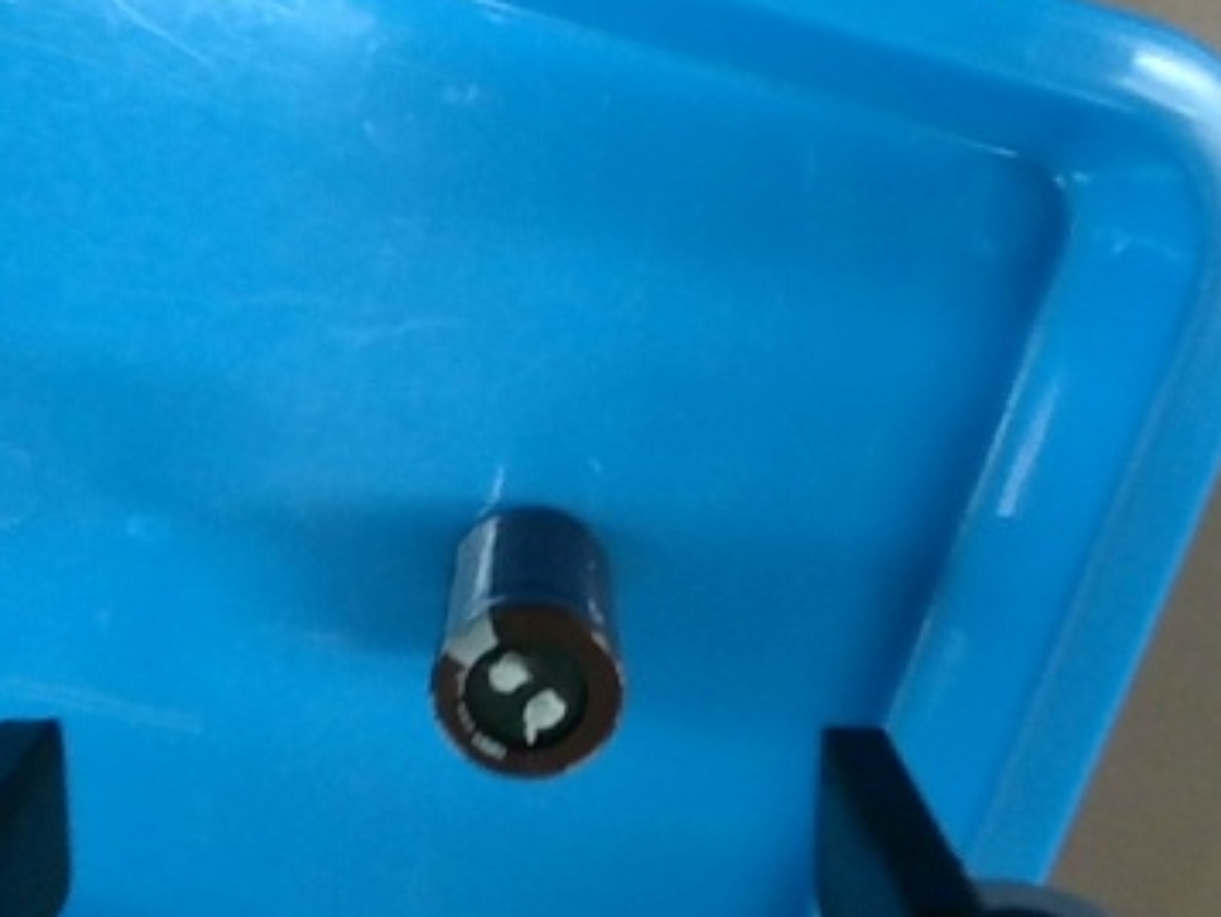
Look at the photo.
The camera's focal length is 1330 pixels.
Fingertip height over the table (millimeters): 83
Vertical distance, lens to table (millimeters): 229
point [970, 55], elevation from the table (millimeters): 29
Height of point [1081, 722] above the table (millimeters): 29
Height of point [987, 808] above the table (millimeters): 25
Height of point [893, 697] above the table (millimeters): 0
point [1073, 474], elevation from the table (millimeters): 17
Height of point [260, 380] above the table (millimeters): 0
